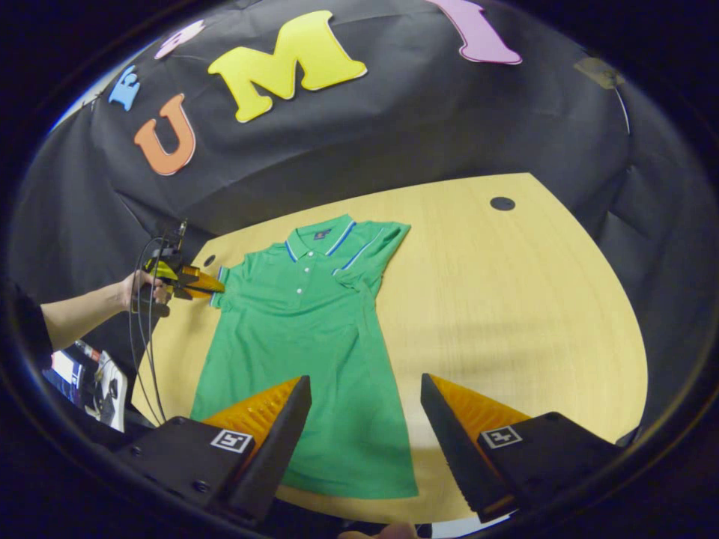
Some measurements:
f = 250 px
* **true distance the shirt at (308,352) to the yellow table at (517,314) (centimeters):** 29.7
* **true distance the spot at (512,327) to the spot at (536,332) (centimeters):** 3.5
* **true distance the spot at (409,218) to the spot at (380,205) (centimeters):** 10.5
* **true distance the spot at (489,278) to the spot at (232,301) (centimeters):** 50.5
* **the yellow table at (517,314) z distance from camera (centimeters):** 25.9
* **depth diff the shirt at (308,352) - the spot at (512,327) (centimeters):** 7.4
* **distance from camera to the spot at (232,301) (centimeters):** 47.7
* **the spot at (468,307) camera range (centimeters):** 29.6
